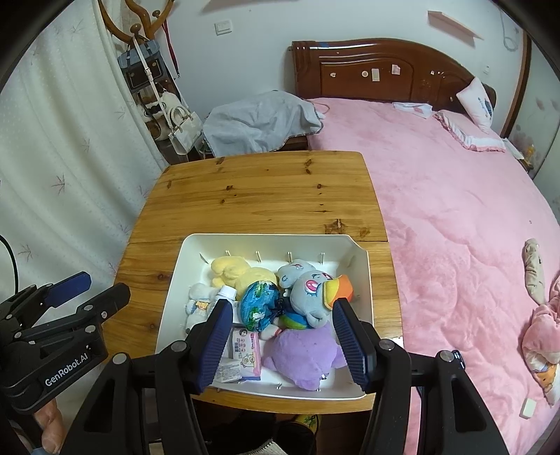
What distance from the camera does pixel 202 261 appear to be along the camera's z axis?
39.8cm

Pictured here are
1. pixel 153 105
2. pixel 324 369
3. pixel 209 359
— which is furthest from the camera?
pixel 153 105

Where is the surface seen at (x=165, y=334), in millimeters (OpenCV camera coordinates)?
(-187, 139, 283)

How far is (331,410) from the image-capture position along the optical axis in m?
0.261

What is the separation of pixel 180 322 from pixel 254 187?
1.187ft

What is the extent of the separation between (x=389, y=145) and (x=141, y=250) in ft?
3.228

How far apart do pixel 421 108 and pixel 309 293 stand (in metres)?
1.437

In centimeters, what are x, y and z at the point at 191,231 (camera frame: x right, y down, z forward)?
(-21.6, -3.4, 47.5)

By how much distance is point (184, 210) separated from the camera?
517 mm

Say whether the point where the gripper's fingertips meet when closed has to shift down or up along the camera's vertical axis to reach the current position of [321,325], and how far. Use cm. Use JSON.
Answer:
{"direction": "down", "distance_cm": 7.1}

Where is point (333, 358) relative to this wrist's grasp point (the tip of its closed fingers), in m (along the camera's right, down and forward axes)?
(0.068, 0.120, 0.136)

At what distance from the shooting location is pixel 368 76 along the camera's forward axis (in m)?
0.889

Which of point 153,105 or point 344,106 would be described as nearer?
point 153,105

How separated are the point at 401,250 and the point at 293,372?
0.444 m

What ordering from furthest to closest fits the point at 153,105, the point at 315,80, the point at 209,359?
the point at 315,80 > the point at 153,105 > the point at 209,359

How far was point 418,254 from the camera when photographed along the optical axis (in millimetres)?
515

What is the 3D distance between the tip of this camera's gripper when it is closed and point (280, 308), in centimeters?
20.0

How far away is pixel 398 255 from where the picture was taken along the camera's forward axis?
1.716 feet

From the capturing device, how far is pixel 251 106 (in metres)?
0.875

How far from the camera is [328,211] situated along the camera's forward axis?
464mm

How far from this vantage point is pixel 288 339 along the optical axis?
10.96 inches

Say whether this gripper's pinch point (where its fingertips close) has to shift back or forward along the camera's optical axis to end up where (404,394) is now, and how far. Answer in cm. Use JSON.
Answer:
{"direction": "back", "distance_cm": 8.2}

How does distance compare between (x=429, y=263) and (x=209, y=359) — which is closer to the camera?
(x=209, y=359)

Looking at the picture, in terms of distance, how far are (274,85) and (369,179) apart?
973 millimetres

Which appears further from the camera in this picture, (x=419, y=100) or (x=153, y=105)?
(x=419, y=100)

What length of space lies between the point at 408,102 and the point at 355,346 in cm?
155.1

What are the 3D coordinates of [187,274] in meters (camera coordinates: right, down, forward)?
(-0.171, 0.050, 0.354)
